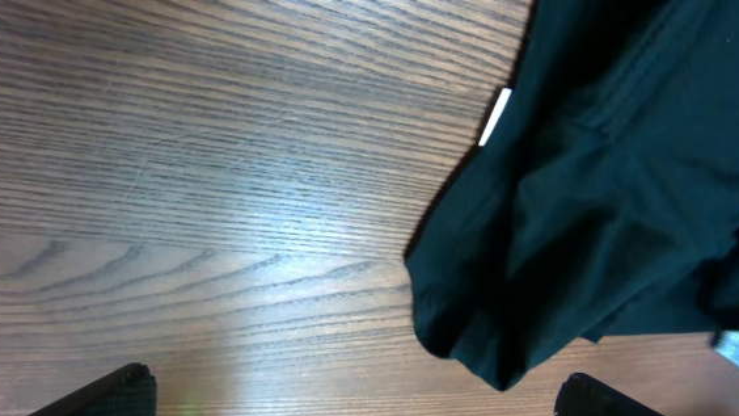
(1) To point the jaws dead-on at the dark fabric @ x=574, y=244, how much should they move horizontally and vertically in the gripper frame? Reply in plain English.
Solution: Aligning the claw with the dark fabric @ x=574, y=244 in the gripper's own frame takes 0.113 m to the right and 0.029 m down.
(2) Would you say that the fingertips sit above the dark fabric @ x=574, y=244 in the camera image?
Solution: No.
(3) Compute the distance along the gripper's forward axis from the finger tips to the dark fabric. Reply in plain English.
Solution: Counting only the direction the gripper points, the dark fabric is ahead of the jaw tips by 0.128 m.
